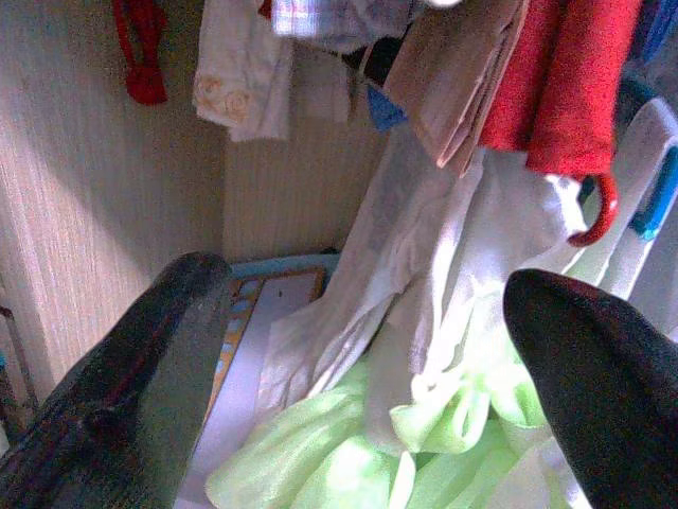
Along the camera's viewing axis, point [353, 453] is 29.7 cm out.
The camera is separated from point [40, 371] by 40.2 cm.
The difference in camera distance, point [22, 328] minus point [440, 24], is 18.2 cm.
